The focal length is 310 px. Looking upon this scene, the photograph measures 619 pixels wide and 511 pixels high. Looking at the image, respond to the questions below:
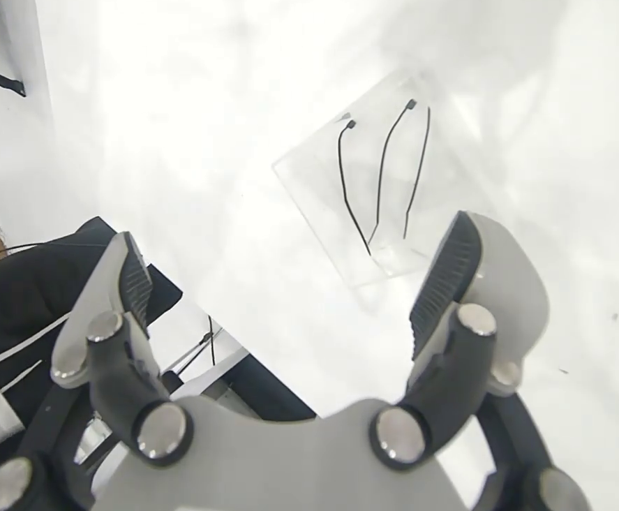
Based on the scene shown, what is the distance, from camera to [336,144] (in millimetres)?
193

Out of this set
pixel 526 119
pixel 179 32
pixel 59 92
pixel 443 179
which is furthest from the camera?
pixel 59 92

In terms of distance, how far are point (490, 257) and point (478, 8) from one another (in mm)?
124

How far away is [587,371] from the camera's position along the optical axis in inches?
7.68

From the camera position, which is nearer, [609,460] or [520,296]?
[520,296]

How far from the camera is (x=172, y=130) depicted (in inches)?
10.03

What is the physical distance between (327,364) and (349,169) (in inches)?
7.37

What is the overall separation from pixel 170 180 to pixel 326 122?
180 mm

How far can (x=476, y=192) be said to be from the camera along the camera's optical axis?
0.562 ft

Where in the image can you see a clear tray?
(310, 195)

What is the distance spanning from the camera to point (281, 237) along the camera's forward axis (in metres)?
0.255

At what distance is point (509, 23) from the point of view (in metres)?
0.130

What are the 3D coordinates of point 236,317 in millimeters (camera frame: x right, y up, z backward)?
(-81, -64, -344)

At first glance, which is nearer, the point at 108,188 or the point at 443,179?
the point at 443,179

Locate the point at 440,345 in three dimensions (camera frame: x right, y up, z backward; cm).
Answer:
(3.0, -2.0, -7.9)

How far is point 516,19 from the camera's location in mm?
128

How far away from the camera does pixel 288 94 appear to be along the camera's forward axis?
0.190 metres

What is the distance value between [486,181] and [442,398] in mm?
134
